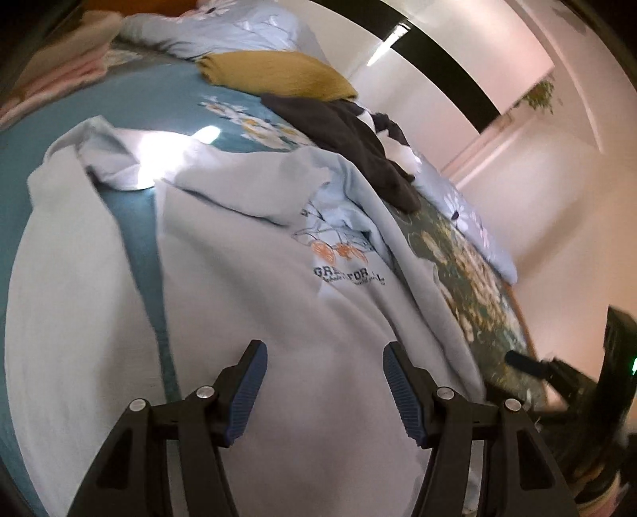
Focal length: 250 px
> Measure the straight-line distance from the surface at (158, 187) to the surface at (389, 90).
Best guess: 182.7 cm.
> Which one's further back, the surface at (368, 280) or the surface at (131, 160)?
the surface at (368, 280)
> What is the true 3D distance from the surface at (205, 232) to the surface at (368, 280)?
Roughly 14.2 cm in a straight line.
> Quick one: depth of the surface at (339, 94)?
44.6 cm, roughly.
